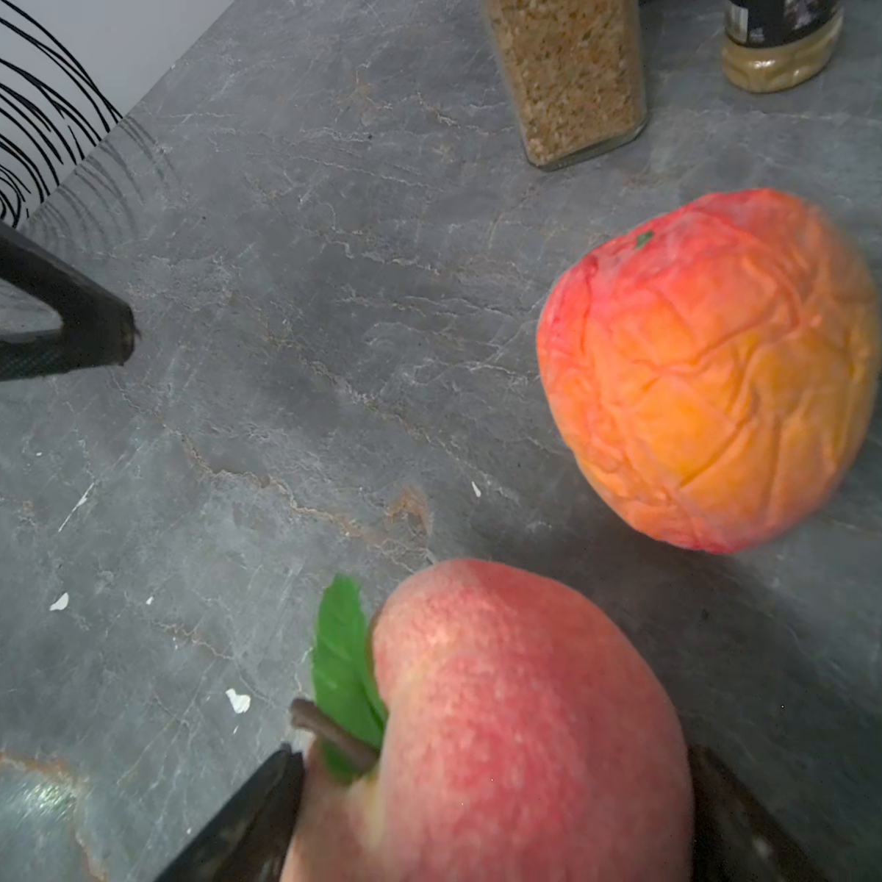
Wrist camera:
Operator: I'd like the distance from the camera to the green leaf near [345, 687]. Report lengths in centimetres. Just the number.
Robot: 9.4
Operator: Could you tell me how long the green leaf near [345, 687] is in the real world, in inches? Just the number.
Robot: 1.2
